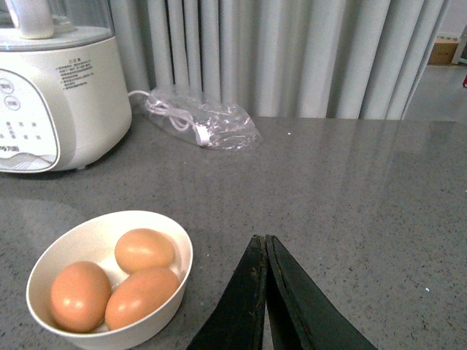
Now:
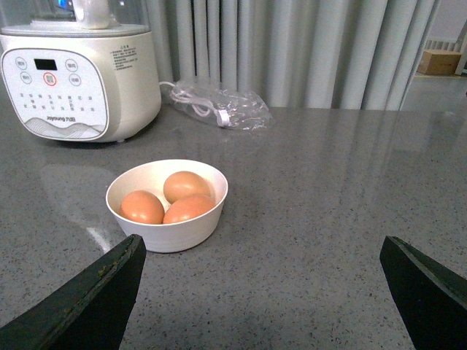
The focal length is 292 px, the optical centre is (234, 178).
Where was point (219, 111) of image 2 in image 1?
[198, 129]
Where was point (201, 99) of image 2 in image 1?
[179, 111]
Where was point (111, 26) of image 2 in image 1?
[59, 33]
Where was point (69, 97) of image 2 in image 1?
[8, 123]
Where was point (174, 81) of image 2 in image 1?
[149, 89]
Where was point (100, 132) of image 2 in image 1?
[51, 163]
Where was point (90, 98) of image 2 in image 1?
[33, 124]
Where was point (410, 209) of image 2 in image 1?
[421, 267]
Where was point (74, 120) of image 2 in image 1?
[18, 150]
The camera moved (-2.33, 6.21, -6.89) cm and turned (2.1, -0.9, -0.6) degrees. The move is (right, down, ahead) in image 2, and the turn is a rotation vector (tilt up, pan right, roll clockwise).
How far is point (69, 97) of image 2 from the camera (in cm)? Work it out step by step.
Match in image 1: (8, 123)
Lens distortion: small
Without the rotation = (8, 123) rotated by (-2.1, 0.9, 0.6) degrees = (17, 132)
Disparity in x = 17 − 69 = -52 px
Pixels from centre = 17 − 234 = -217 px
Depth = (focal length × move right − pixels from centre × move ahead) ÷ disparity = (292 × (-2.33) − (-217) × (-6.89)) ÷ (-52) = (-680.36 − 1495.13) ÷ (-52) = -2175.49 ÷ (-52) = 41.8 cm
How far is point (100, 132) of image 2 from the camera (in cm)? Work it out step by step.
Match in image 1: (51, 163)
Lens distortion: small
Without the rotation = (51, 163) rotated by (-2.1, 0.9, 0.6) degrees = (58, 172)
Disparity in x = 58 − 100 = -42 px
Pixels from centre = 58 − 234 = -176 px
Depth = (focal length × move right − pixels from centre × move ahead) ÷ disparity = (292 × (-2.33) − (-176) × (-6.89)) ÷ (-42) = (-680.36 − 1212.64) ÷ (-42) = -1893 ÷ (-42) = 45.1 cm
